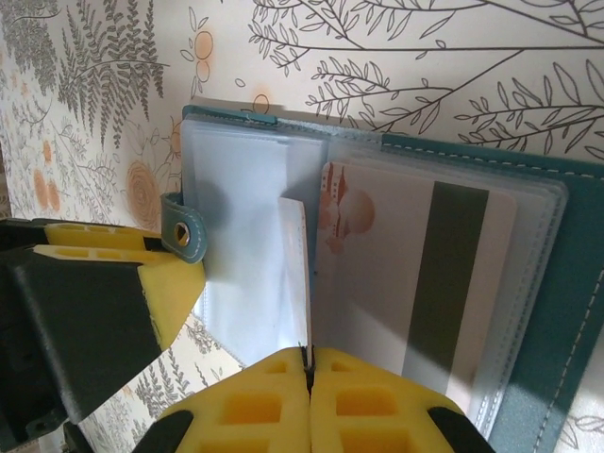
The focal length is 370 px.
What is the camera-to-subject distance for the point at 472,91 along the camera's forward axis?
0.089 m

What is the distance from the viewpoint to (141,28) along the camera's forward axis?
7.19 inches

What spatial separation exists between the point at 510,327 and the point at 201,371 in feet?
0.549

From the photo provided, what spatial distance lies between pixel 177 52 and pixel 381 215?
125 mm

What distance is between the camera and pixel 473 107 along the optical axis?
0.089 m

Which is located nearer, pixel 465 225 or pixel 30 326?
pixel 465 225

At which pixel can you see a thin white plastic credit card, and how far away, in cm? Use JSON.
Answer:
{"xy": [296, 274], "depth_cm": 12.1}

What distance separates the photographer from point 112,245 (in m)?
0.170

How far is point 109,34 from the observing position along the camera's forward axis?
0.206 meters

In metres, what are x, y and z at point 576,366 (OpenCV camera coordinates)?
(0.063, 0.032, 0.084)

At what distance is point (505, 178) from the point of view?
3.35 inches

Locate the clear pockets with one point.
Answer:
(241,235)

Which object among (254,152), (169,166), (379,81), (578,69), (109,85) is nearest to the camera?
(578,69)

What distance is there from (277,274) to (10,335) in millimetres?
86

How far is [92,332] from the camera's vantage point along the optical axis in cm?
12.3

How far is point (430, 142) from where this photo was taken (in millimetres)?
98

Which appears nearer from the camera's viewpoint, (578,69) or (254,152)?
(578,69)

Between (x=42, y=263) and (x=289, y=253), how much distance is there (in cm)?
7.6

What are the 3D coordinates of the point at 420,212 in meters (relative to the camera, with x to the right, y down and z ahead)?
(0.031, -0.004, 0.098)
